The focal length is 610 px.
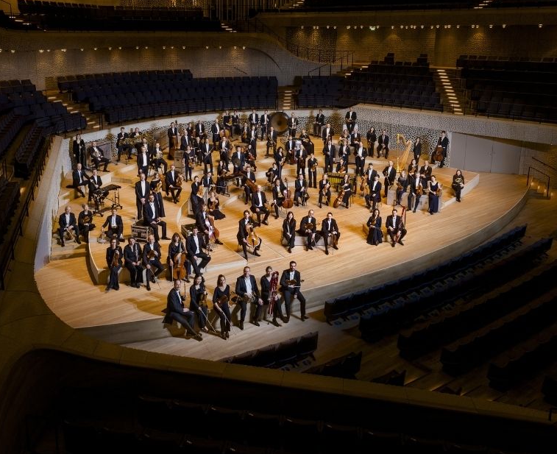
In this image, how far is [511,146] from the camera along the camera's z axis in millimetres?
20110

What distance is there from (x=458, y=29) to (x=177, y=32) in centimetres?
1157

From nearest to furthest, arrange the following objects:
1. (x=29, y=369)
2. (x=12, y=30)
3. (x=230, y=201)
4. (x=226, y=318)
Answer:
1. (x=29, y=369)
2. (x=226, y=318)
3. (x=230, y=201)
4. (x=12, y=30)

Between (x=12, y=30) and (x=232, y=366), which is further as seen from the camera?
(x=12, y=30)

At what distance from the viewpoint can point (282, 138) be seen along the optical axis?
74.3 ft

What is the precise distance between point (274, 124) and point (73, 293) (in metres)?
9.52

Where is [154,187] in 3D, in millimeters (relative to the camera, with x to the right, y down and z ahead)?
(-2958, -951, 14566)

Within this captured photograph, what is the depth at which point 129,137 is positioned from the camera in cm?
1887

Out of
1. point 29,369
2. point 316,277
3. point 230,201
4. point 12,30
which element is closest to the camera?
point 29,369

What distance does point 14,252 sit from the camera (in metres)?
8.58

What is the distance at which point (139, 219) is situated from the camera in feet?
44.3

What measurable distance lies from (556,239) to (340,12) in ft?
48.3

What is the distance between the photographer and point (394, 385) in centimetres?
713

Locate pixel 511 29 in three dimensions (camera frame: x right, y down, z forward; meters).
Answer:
(9.12, -7.73, 23.87)

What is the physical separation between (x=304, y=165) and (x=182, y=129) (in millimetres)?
6478

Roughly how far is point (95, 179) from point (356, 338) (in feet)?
26.5

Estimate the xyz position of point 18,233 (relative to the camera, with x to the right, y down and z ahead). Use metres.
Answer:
(-3.94, 0.10, 9.23)

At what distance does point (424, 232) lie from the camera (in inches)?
568

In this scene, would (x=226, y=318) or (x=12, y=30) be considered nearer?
(x=226, y=318)

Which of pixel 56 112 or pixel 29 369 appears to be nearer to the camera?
pixel 29 369

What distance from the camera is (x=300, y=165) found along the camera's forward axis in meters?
17.3

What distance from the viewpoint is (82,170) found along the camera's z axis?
15396 mm

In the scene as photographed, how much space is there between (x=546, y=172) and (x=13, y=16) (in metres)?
18.6
